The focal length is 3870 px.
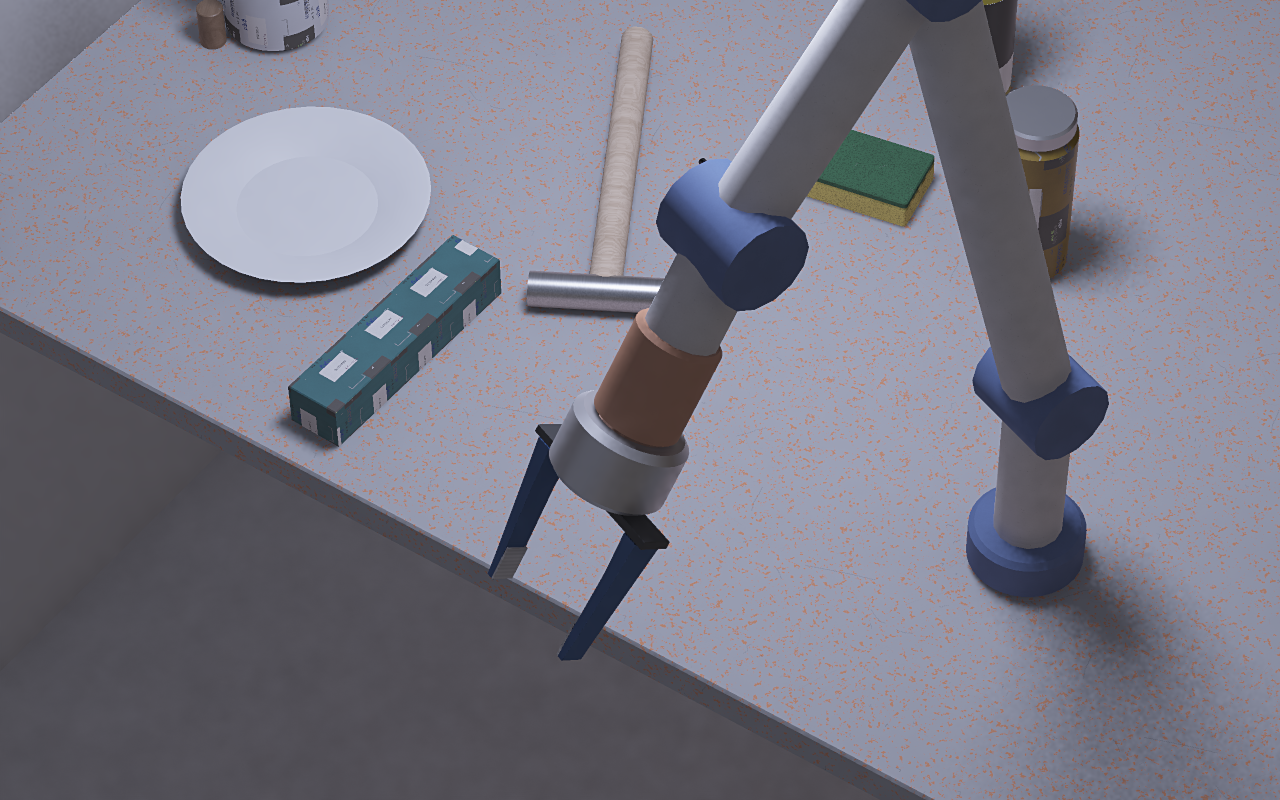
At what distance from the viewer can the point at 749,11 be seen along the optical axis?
10.001 feet

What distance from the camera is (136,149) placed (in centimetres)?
295.0

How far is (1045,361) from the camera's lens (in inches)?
97.60

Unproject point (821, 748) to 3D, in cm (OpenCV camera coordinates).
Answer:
(12.0, 23.1, 256.6)

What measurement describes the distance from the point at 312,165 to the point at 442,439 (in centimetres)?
29.6

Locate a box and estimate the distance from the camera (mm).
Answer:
[394,340], 2762 mm

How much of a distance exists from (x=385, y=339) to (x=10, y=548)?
94.3cm

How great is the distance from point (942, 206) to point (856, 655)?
1.432 feet

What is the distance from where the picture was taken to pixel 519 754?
141.80 inches

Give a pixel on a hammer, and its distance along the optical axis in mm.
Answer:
[612, 203], 2869 mm

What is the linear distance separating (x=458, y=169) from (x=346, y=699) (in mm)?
861

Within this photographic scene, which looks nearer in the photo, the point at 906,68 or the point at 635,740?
the point at 906,68

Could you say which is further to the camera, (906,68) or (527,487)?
(906,68)

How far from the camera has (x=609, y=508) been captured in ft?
7.513

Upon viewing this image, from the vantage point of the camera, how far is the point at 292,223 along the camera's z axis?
2889 millimetres

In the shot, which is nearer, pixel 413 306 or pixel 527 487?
pixel 527 487

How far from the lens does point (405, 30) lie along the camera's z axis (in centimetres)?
303.8

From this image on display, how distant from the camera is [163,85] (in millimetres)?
2998

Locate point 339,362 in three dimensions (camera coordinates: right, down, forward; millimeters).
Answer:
(-214, -27, 2748)
